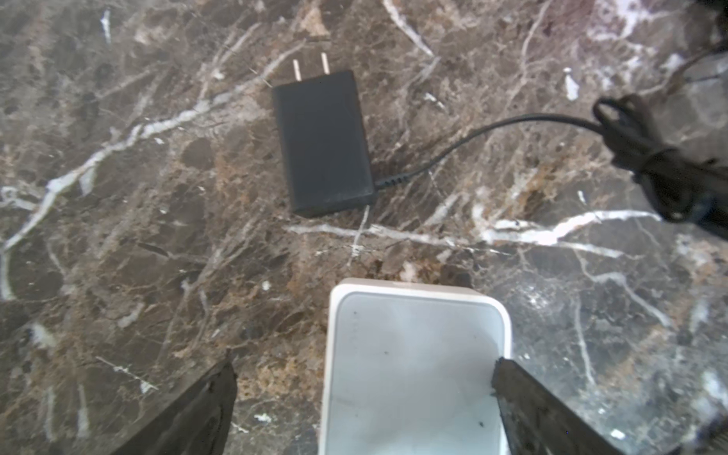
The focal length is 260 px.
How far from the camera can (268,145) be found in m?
0.130

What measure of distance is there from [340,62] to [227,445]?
180 mm

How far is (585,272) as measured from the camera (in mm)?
120

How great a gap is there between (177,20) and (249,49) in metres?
0.042

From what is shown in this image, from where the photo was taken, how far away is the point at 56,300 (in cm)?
12.9

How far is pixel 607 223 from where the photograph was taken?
12.1cm

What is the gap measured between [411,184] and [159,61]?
0.143 meters

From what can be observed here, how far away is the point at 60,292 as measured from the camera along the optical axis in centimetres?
13.0

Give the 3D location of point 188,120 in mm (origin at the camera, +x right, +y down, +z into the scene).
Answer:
(-89, -50, 132)

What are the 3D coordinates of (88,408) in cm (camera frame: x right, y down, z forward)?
(-13.2, 8.1, 12.5)

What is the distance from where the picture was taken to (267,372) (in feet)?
0.403

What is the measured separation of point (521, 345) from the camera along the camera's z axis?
0.390 ft

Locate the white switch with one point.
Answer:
[414, 358]

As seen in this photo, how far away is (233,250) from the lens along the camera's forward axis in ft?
0.417

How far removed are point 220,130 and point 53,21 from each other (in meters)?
0.110
